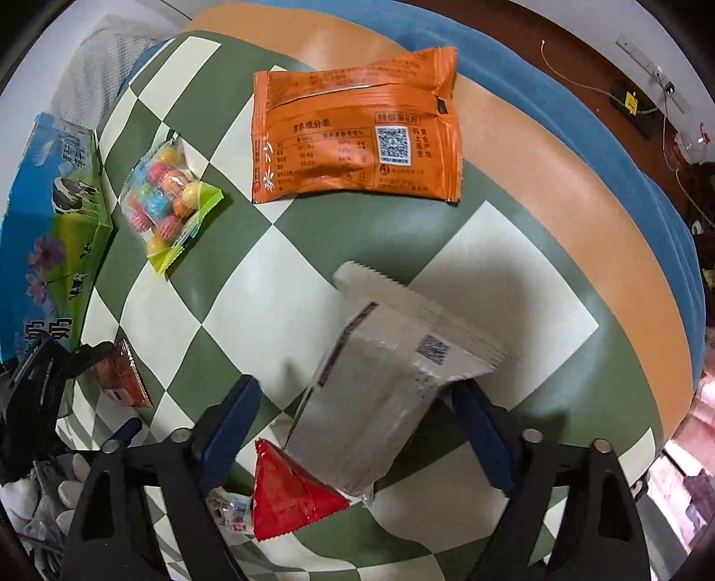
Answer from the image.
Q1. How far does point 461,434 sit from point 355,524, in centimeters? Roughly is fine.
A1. Best guess: 11 centimeters.

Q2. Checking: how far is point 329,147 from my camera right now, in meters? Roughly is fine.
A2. Depth: 0.11 meters.

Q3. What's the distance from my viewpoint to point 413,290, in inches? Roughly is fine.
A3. Approximately 5 inches.

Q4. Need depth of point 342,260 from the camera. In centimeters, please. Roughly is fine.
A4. Somewhere near 13 centimeters.

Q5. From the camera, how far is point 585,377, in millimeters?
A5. Approximately 97 millimeters.

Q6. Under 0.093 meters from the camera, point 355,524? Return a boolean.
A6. False

